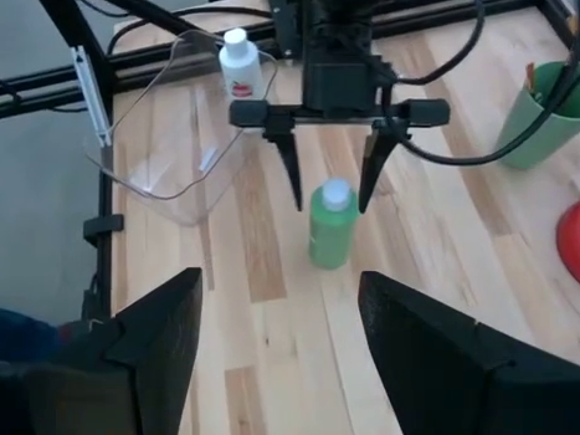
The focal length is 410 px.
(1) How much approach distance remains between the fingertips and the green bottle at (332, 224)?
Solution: 27.6 centimeters
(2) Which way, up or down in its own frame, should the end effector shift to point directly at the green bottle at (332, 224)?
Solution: down
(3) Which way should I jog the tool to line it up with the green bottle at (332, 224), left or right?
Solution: right
